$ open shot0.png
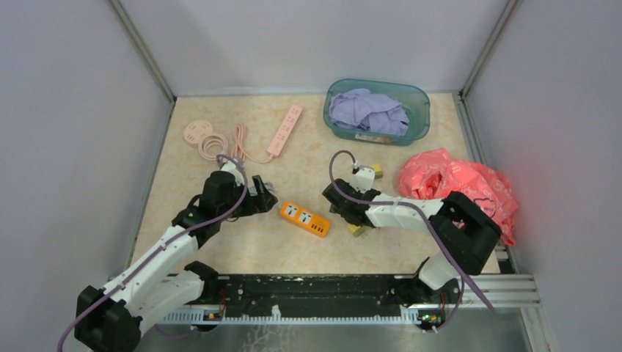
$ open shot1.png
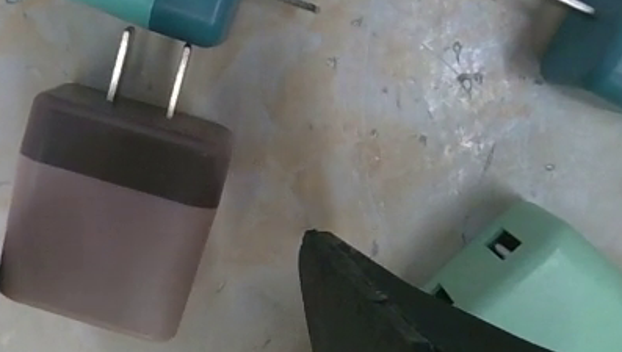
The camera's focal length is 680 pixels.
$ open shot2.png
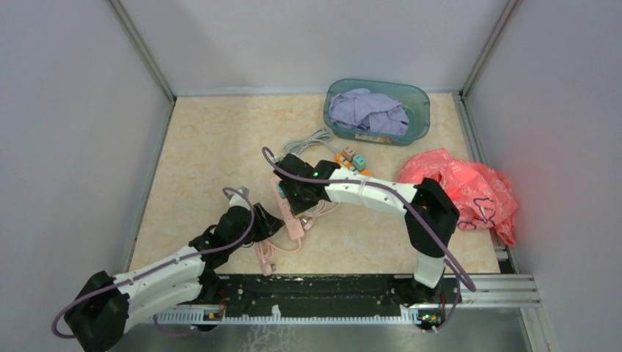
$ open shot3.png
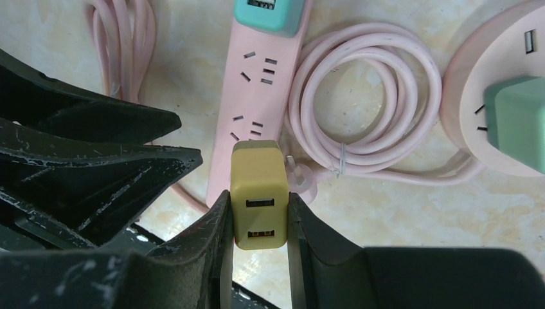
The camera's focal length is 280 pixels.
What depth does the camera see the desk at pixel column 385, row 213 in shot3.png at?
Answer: 24.2 cm
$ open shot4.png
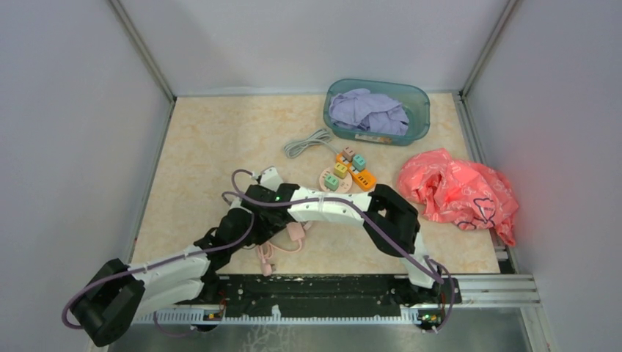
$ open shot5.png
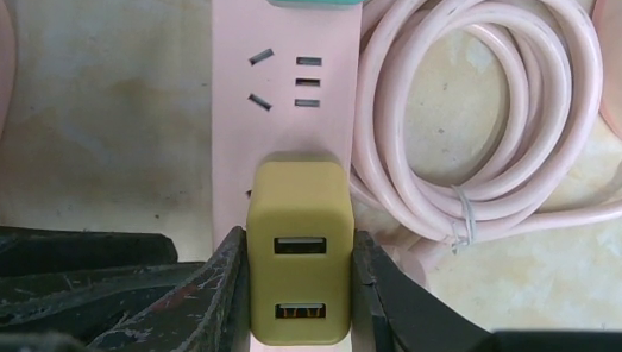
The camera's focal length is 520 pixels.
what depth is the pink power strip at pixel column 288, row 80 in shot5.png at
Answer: 15.3 cm
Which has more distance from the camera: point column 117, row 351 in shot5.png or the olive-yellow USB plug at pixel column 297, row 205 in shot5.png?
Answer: The olive-yellow USB plug at pixel column 297, row 205 in shot5.png
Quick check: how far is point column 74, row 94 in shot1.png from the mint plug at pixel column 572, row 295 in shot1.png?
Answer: 10.4 cm
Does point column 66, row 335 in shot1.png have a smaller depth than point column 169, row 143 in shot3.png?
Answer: Yes
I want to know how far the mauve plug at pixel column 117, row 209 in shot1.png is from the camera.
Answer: 12.7 cm
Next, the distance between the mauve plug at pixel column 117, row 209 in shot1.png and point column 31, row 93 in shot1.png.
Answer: 4.2 cm
